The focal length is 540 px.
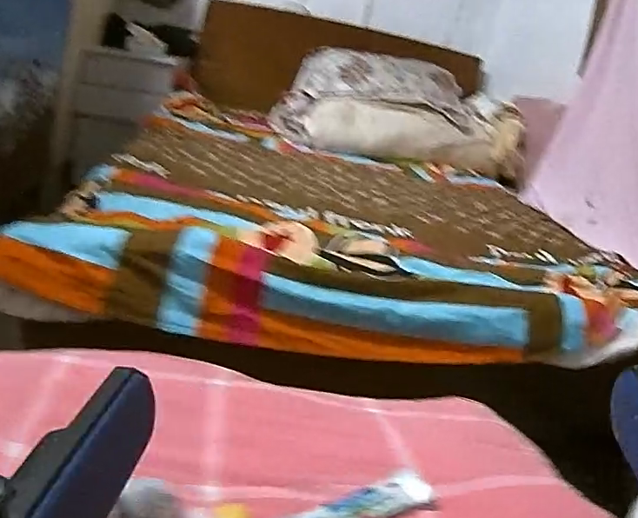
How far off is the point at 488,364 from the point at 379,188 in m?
0.887

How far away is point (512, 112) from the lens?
2171mm

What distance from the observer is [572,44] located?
1840 mm

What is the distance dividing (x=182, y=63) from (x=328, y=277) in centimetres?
175.7

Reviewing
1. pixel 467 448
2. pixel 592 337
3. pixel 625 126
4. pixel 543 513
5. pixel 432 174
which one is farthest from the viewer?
pixel 432 174

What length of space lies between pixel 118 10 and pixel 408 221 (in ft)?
6.018

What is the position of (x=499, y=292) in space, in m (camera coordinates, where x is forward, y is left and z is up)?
(0.781, -0.273, -0.053)

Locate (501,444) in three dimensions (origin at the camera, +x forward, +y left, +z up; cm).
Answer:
(31.3, -11.3, -12.0)

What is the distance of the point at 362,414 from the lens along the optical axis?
32.9cm

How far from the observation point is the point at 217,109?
2.267m

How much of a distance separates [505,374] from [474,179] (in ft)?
4.380

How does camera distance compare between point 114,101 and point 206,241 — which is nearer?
point 206,241

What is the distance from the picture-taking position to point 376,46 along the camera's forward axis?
2.398 meters

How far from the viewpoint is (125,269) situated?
632mm

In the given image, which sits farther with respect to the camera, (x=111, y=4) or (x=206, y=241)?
(x=111, y=4)

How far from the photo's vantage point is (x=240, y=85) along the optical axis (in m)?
2.374

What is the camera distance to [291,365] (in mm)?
691

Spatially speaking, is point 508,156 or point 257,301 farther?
point 508,156

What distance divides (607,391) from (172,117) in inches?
64.58

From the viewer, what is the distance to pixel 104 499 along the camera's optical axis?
0.282 ft

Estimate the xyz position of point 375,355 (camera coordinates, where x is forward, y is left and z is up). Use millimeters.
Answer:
(698, -74, -127)

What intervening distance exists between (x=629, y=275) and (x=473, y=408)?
892mm

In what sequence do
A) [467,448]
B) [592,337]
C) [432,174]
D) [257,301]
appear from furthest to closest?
[432,174]
[592,337]
[257,301]
[467,448]
